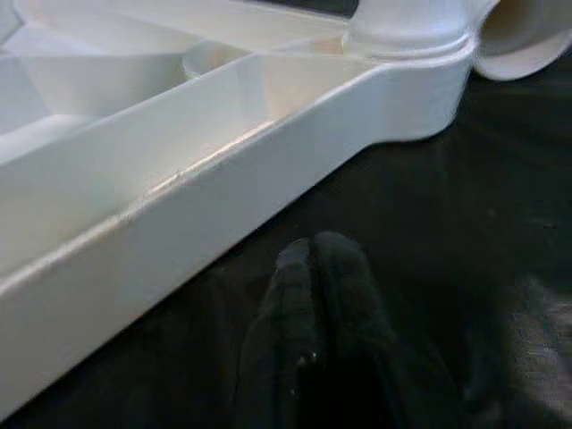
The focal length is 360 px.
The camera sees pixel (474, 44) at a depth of 15 centimeters.
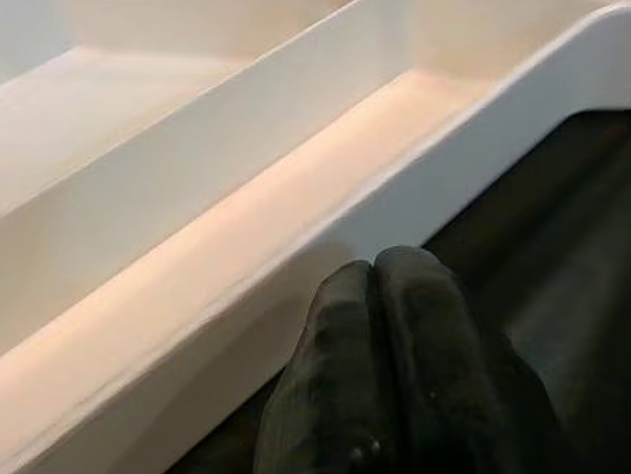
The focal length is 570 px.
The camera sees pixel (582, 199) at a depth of 15 centimeters.
